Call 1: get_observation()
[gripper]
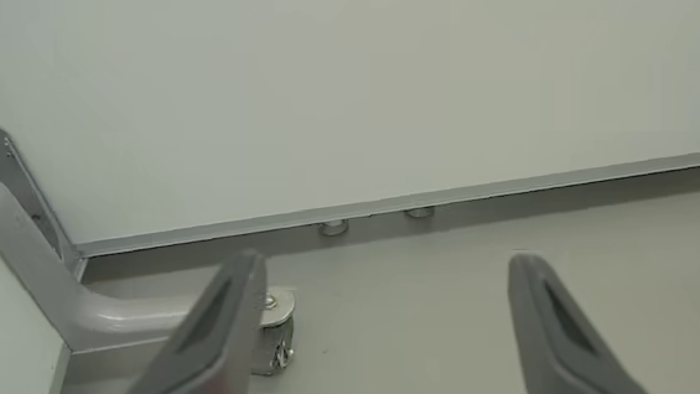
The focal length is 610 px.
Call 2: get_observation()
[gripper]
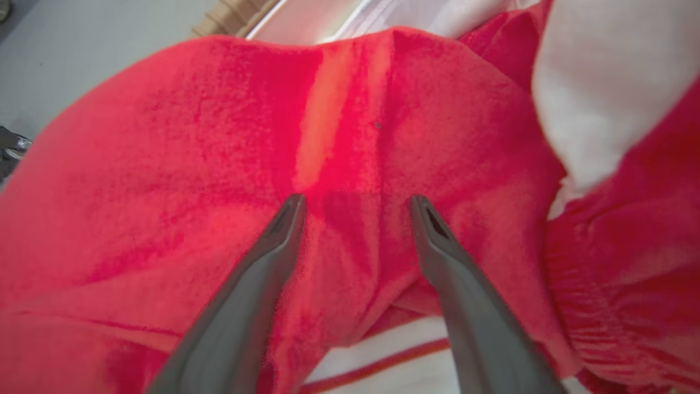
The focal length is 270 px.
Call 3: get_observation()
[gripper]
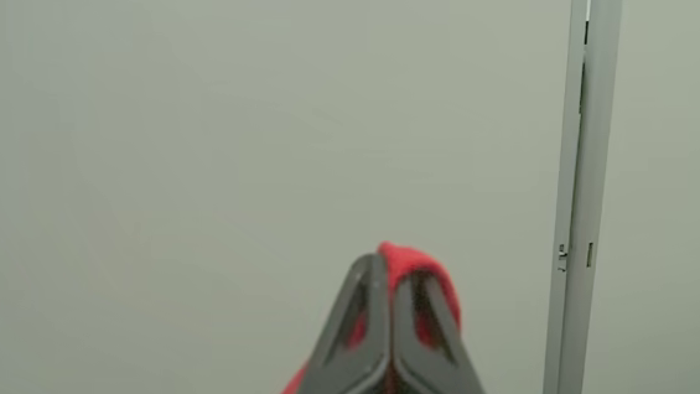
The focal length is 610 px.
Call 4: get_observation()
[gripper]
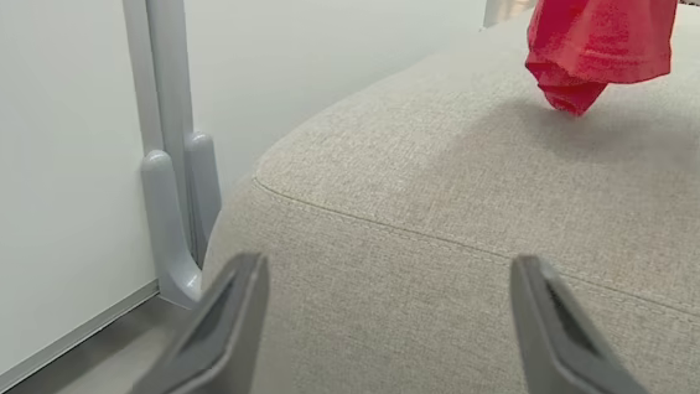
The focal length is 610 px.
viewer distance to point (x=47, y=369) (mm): 695
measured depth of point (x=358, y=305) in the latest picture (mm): 366
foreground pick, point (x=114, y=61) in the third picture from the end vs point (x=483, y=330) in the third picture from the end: point (x=483, y=330) in the third picture from the end
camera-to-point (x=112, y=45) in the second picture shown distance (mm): 266
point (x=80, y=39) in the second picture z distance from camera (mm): 270
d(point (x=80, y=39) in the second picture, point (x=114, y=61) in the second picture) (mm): 57
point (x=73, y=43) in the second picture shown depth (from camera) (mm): 271
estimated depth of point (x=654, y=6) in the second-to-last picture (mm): 791
